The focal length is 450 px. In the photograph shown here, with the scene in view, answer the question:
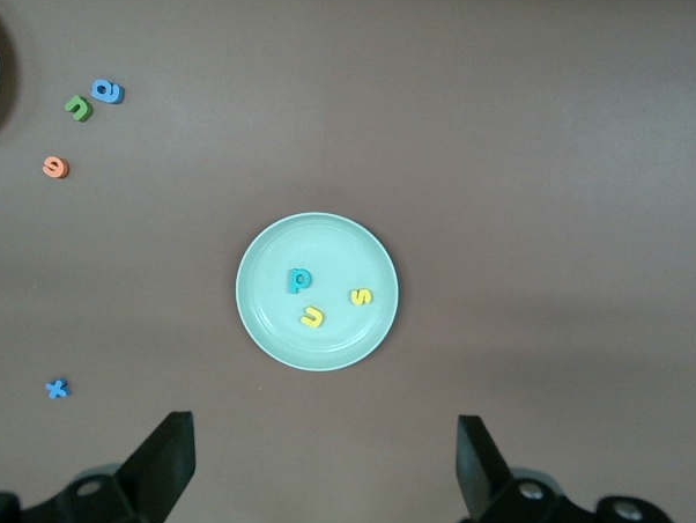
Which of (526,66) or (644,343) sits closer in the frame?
(526,66)

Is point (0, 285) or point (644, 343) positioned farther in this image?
point (0, 285)

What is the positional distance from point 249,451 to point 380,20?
57.8 centimetres

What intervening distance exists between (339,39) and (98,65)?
29.5 cm

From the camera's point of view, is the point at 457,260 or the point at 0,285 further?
the point at 0,285

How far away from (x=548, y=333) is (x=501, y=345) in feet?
0.20

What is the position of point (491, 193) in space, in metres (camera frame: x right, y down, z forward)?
(0.175, -0.082, 0.539)

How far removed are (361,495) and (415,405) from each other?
0.15m

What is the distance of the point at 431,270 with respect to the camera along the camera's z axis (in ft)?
1.83

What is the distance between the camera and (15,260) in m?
0.59

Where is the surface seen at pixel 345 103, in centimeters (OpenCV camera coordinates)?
(-0.3, -18.9, 53.4)

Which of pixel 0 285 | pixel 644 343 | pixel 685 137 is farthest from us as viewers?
pixel 0 285

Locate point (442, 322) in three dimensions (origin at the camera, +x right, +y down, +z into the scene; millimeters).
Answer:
(120, 77, 568)

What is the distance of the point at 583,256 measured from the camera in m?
0.54

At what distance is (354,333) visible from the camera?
0.57m

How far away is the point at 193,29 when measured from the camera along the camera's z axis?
1.748ft

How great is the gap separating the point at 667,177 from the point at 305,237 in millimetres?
442

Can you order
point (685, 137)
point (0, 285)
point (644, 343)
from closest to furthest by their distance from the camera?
point (685, 137), point (644, 343), point (0, 285)

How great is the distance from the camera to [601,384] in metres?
0.57

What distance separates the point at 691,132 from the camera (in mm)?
512

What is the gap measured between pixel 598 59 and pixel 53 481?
0.91 meters

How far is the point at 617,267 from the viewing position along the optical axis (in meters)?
0.54

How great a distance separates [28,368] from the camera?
0.62 meters
